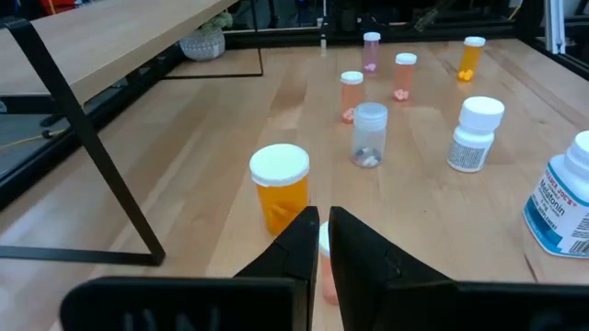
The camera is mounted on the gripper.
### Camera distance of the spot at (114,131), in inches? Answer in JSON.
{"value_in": 16.8}

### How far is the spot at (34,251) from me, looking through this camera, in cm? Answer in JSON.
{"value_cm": 26.2}

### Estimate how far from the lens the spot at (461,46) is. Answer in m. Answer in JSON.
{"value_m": 0.604}

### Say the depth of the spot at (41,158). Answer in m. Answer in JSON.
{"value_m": 0.353}

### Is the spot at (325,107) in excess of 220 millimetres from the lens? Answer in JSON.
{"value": true}

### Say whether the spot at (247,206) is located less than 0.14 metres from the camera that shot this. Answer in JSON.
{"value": false}

